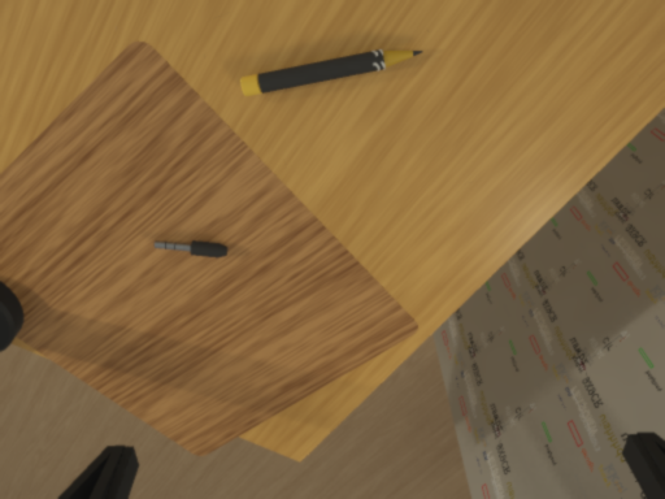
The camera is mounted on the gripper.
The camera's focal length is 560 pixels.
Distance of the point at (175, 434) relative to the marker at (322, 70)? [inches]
16.3 inches

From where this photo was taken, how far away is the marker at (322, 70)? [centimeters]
36.9 centimeters

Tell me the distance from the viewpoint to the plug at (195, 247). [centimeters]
44.7 centimeters

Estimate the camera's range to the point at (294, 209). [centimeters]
44.1 centimeters

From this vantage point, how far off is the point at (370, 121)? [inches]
15.8 inches

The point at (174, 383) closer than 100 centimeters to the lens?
Yes

